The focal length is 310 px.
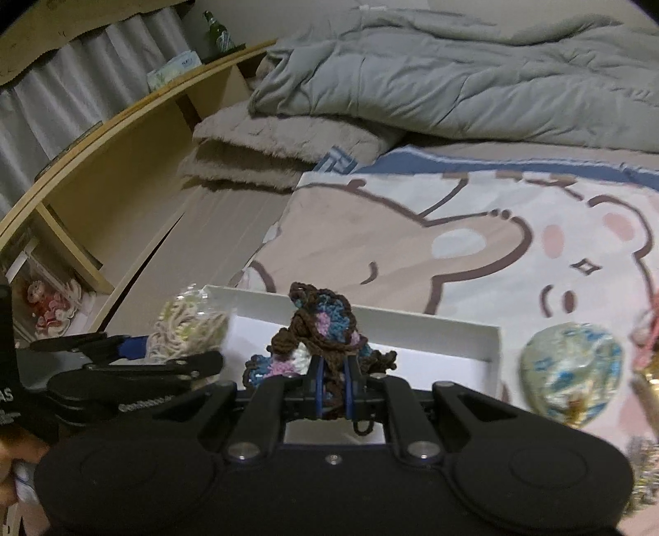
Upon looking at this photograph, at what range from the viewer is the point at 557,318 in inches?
8.97

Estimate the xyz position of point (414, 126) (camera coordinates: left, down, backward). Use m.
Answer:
(-0.150, -0.306, -0.514)

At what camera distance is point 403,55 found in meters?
0.498

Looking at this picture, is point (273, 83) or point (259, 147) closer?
point (273, 83)

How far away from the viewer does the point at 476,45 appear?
504 mm

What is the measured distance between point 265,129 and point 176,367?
0.521m

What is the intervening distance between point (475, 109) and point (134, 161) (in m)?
0.903

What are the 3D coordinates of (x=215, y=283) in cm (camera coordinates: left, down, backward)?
(19.0, -0.7, -46.4)

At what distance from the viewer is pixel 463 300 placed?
0.935 ft

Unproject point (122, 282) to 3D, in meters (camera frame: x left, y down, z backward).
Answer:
(0.442, -0.012, -0.529)

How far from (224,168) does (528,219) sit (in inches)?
24.41

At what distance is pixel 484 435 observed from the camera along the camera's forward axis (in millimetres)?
57

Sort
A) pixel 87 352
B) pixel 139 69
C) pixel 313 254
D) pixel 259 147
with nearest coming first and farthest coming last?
pixel 87 352 < pixel 313 254 < pixel 259 147 < pixel 139 69

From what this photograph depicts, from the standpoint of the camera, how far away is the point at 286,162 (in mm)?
568

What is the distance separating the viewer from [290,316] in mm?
315

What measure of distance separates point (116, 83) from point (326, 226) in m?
0.943

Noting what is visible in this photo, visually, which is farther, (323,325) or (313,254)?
(313,254)

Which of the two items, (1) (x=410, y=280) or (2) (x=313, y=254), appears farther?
(2) (x=313, y=254)

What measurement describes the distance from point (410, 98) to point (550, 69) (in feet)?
1.168

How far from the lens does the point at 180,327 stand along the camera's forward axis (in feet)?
0.716

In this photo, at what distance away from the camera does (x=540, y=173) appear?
333 mm

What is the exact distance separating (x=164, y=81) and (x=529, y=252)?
3.267ft

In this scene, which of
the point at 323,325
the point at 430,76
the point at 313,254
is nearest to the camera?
the point at 323,325
